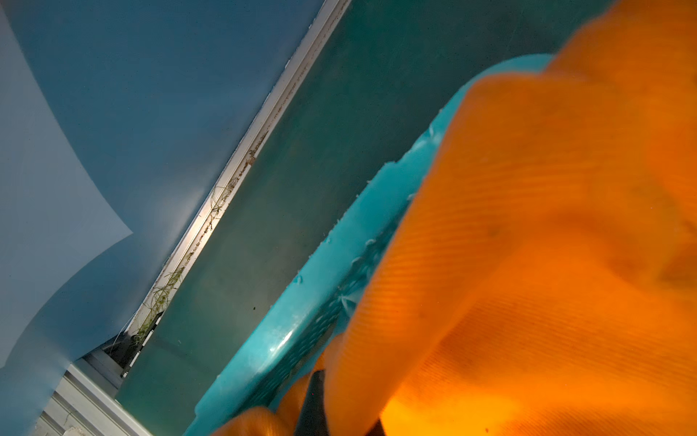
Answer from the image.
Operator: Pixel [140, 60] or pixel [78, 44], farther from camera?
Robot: Of the pair pixel [140, 60] and pixel [78, 44], the one farther out is pixel [140, 60].
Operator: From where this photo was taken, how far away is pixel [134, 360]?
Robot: Measured from the camera, pixel [134, 360] is 249 mm away.
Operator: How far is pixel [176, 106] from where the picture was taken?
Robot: The camera sees pixel [176, 106] at a depth of 155 mm.
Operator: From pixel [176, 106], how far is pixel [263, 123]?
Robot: The estimated distance from pixel [263, 123] to pixel [176, 106] is 64 mm.
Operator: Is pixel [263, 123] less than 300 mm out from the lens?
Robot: Yes.
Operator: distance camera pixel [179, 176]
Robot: The distance from the camera to pixel [179, 176] is 192 mm.
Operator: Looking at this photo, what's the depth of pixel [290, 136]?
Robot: From where the picture was taken, pixel [290, 136] is about 203 mm away.
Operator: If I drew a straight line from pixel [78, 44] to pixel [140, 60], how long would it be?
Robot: The distance from pixel [78, 44] to pixel [140, 60] is 24 mm.
